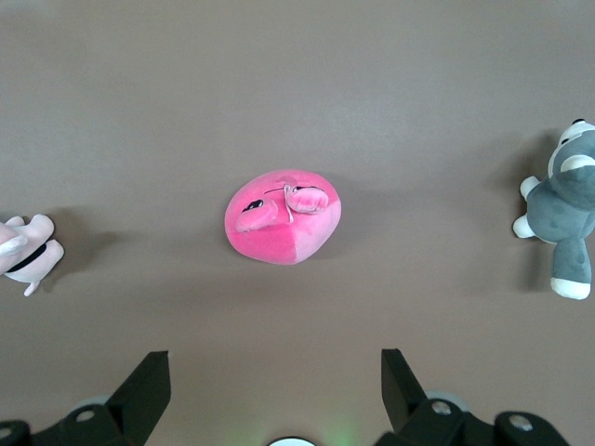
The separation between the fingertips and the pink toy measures 41.5 cm.
